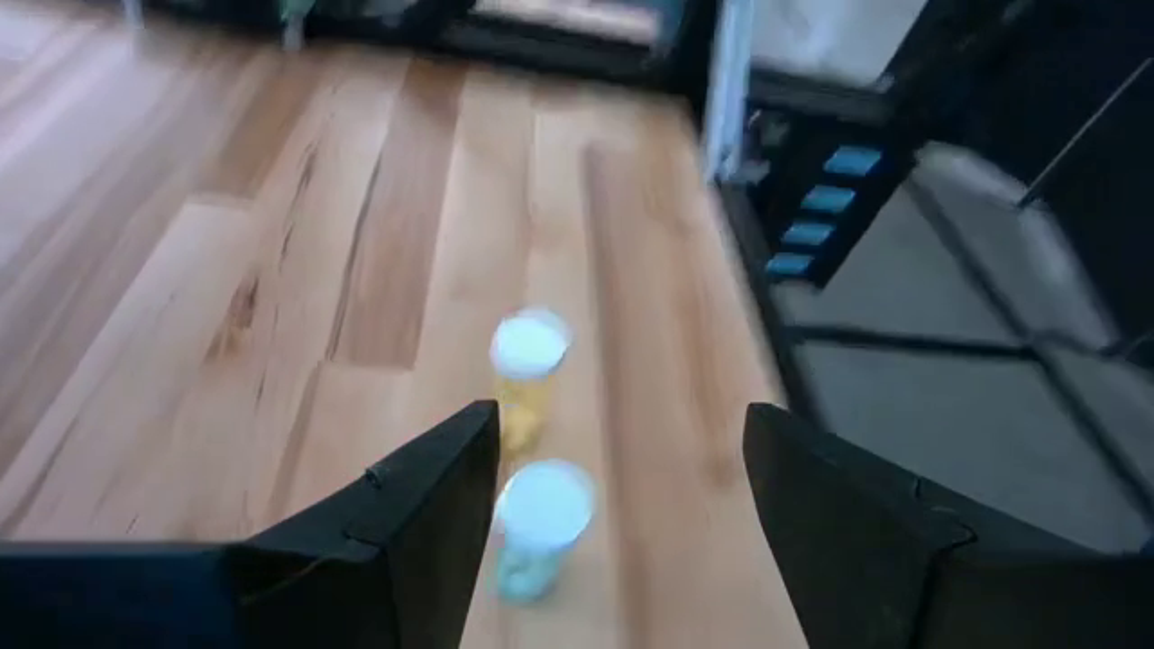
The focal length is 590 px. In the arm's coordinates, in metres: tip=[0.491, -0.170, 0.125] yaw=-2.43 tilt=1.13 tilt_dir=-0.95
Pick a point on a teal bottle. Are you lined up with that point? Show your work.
Teal bottle: pixel (540, 523)
Spot straight below the gripper: (535, 644)
Offset right in the picture ≈ -0.008 m
Offset up in the picture ≈ 0.015 m
Picture right, in the arm's axes = (cos(yaw), sin(yaw)) = (cos(-2.43), sin(-2.43)) = (-0.757, -0.653)
Picture up, in the arm's axes = (-sin(yaw), cos(yaw)) = (0.653, -0.757)
Move = offset right × picture right + offset up × picture up = -0.008 × (-0.757, -0.653) + 0.015 × (0.653, -0.757) = (0.016, -0.006) m
Goal = tip + move = (0.491, -0.170) + (0.016, -0.006) = (0.507, -0.176) m
Length of the move = √(0.016² + (-0.006)²) = 0.017 m
Lined up (within 0.02 m)? 0.017 < 0.02, so yes
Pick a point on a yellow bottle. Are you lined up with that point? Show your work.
Yellow bottle: pixel (529, 368)
Spot straight below the gripper: (535, 644)
Offset right in the picture ≈ -0.016 m
Offset up in the picture ≈ 0.072 m
Picture right, in the arm's axes = (cos(yaw), sin(yaw)) = (cos(-2.43), sin(-2.43)) = (-0.757, -0.653)
Picture up, in the arm's axes = (-sin(yaw), cos(yaw)) = (0.653, -0.757)
Move = offset right × picture right + offset up × picture up = -0.016 × (-0.757, -0.653) + 0.072 × (0.653, -0.757) = (0.059, -0.044) m
Goal = tip + move = (0.491, -0.170) + (0.059, -0.044) = (0.550, -0.214) m
Length of the move = √(0.059² + (-0.044)²) = 0.074 m
Lined up (within 0.02 m)? 0.074 ≥ 0.02, so no
